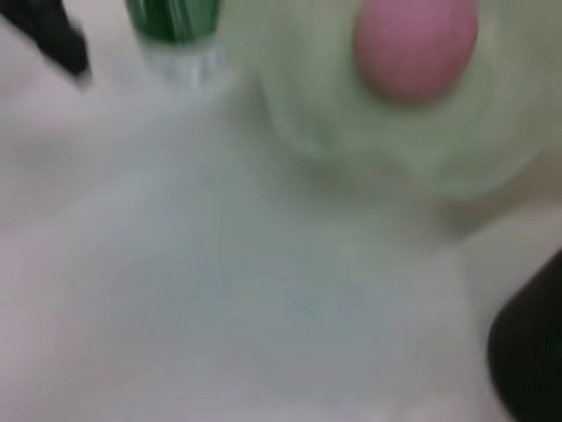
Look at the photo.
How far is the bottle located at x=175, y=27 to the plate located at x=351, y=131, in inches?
4.5 in
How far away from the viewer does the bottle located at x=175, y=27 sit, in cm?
28.3 cm
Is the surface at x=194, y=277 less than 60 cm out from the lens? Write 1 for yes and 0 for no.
1
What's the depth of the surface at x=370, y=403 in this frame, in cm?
24.7 cm
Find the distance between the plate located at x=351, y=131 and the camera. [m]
0.313 m
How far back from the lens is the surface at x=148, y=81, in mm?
336 mm
